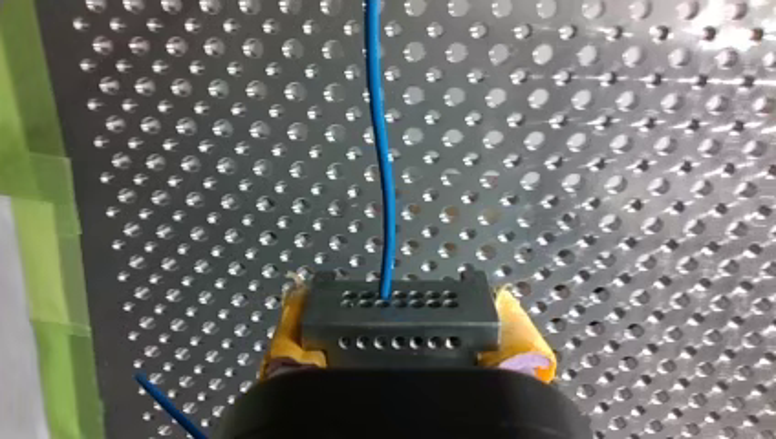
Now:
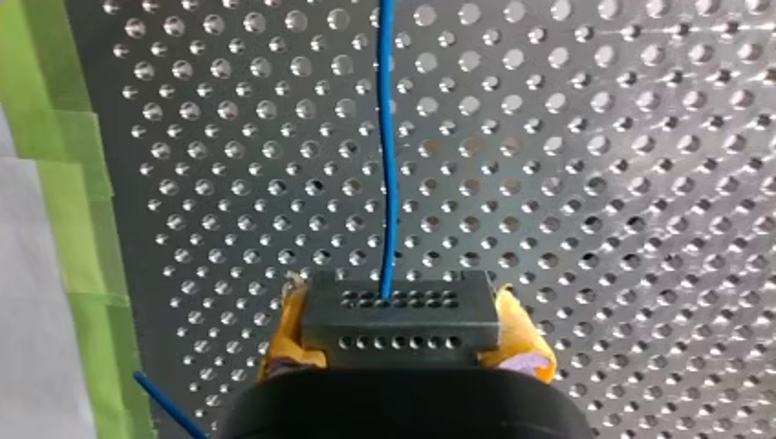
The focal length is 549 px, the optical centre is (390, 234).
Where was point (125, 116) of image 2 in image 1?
[95, 162]
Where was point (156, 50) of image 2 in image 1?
[127, 105]
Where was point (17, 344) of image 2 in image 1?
out of view
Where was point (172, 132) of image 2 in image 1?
[138, 180]
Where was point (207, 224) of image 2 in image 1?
[166, 265]
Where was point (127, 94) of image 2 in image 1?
[98, 142]
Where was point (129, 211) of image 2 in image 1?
[93, 248]
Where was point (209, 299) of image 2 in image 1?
[165, 334]
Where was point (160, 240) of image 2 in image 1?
[121, 277]
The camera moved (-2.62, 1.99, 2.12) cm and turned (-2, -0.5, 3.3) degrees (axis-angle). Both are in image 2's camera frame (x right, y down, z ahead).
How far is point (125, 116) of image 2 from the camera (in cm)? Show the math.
In image 1: (95, 162)
Lens distortion: small
Corrected for the turn = (95, 162) rotated by (2, 0.5, -3.3) degrees = (96, 160)
Shift in y = 160 - 116 = 44 px
Pixels from centre = 160 - 234 = -74 px
Depth = (focal length * move down - pixels from centre * move ahead) / shift = (549 * 1.99 - (-74) * 2.12) / 44 = (1092.51 - (-156.88)) / 44 = 1249.39 / 44 = 28.4 cm
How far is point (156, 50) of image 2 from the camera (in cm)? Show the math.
In image 1: (127, 105)
Lens distortion: small
Corrected for the turn = (127, 105) rotated by (2, 0.5, -3.3) degrees = (123, 101)
Shift in y = 101 - 50 = 51 px
Pixels from centre = 101 - 234 = -133 px
Depth = (focal length * move down - pixels from centre * move ahead) / shift = (549 * 1.99 - (-133) * 2.12) / 51 = (1092.51 - (-281.96)) / 51 = 1374.47 / 51 = 27.0 cm
